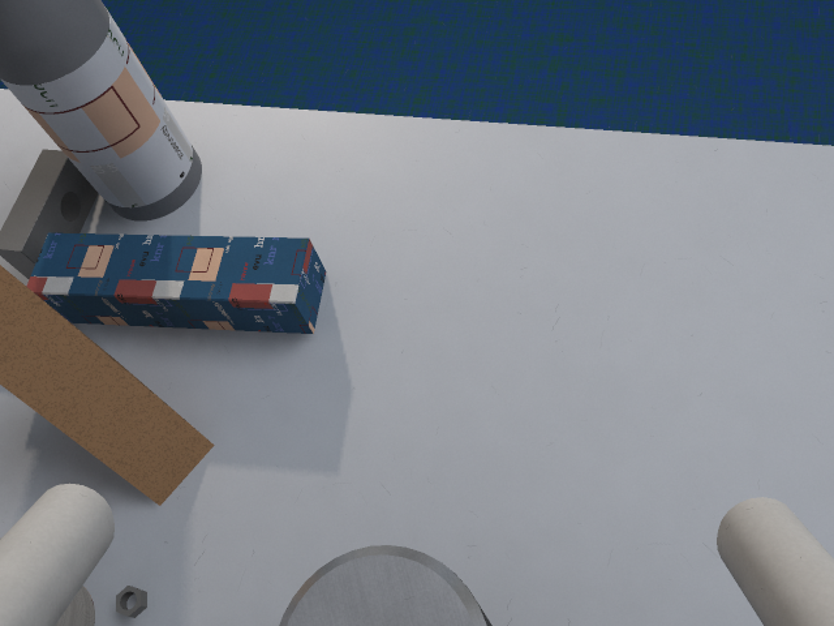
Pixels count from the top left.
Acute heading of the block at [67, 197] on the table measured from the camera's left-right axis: 78°
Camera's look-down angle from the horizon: 61°
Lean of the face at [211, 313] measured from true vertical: 0°
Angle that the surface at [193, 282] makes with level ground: 0°
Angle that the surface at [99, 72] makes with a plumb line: 0°
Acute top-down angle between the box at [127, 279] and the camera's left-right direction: 7°
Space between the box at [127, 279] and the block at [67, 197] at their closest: 11 mm
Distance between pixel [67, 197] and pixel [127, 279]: 109 mm
